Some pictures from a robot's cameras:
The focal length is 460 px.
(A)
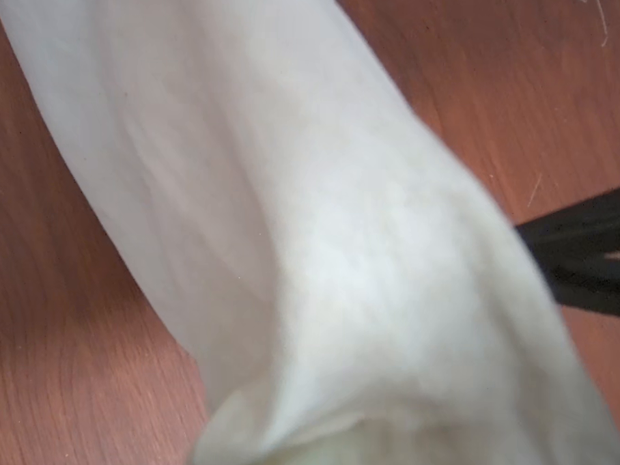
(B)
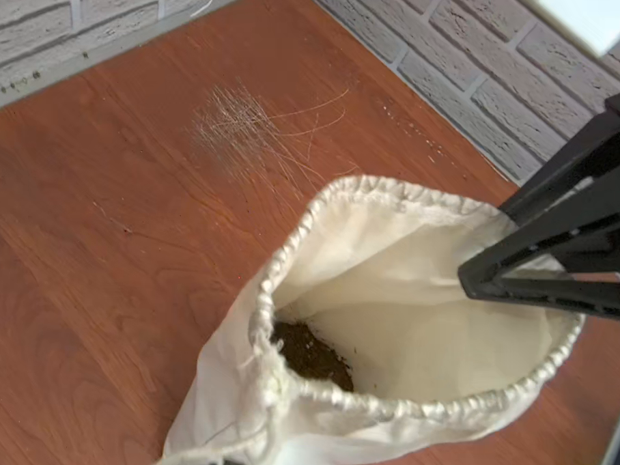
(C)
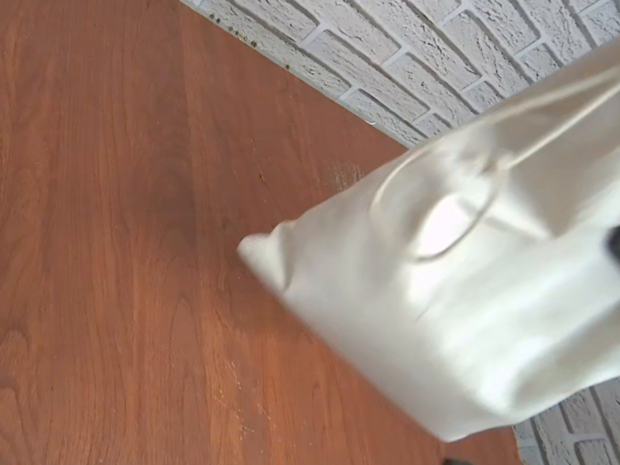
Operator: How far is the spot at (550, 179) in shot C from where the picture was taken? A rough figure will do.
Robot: Approximately 0.23 m.
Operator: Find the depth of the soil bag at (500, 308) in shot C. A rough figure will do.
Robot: That's 0.25 m.
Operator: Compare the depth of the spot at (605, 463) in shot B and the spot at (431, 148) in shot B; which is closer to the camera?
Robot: The spot at (605, 463) in shot B is closer to the camera.
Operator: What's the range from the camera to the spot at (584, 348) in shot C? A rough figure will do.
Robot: Estimated at 0.25 m.
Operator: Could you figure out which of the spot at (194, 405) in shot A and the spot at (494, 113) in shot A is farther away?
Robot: It would be the spot at (494, 113) in shot A.
